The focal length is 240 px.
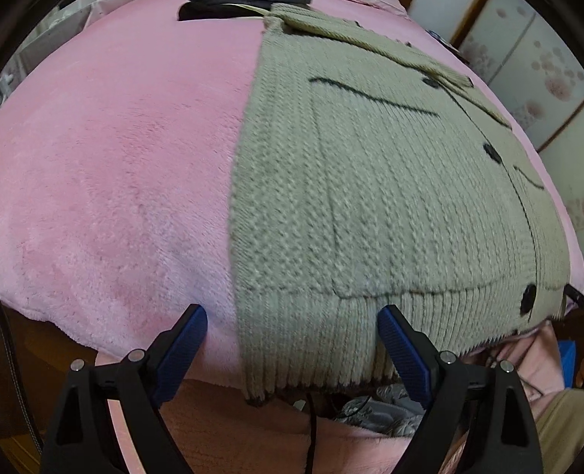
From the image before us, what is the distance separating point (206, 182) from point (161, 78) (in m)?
0.129

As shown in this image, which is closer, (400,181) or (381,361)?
(381,361)

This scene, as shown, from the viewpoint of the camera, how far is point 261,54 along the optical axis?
0.567 ft

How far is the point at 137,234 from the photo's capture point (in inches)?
3.67

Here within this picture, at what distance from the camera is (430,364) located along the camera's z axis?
2.36 inches

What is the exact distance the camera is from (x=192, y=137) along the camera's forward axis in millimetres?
116

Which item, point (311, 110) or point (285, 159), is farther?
point (311, 110)

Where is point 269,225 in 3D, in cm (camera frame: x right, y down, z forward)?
(-1.0, -0.5, 10.0)

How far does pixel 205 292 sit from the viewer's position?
0.094 meters

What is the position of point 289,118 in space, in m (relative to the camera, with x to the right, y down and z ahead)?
(-0.002, -0.070, 0.128)

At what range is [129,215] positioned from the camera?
94 millimetres

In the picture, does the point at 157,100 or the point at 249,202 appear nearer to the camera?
the point at 249,202

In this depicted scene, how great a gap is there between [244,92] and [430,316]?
6.96 inches

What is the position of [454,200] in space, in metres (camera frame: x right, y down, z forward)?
(0.102, -0.024, 0.123)

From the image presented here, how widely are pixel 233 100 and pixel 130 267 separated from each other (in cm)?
11.8

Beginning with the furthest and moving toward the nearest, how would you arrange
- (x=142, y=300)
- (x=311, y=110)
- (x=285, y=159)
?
(x=311, y=110), (x=285, y=159), (x=142, y=300)

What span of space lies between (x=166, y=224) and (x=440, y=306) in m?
0.140

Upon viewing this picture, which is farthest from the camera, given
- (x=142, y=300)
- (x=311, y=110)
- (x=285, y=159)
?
(x=311, y=110)

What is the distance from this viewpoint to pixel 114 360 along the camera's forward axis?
0.260 ft

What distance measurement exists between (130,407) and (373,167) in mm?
146

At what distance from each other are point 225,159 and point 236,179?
15 mm

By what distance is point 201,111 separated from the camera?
12.6 cm

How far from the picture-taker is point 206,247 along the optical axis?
9.6 cm
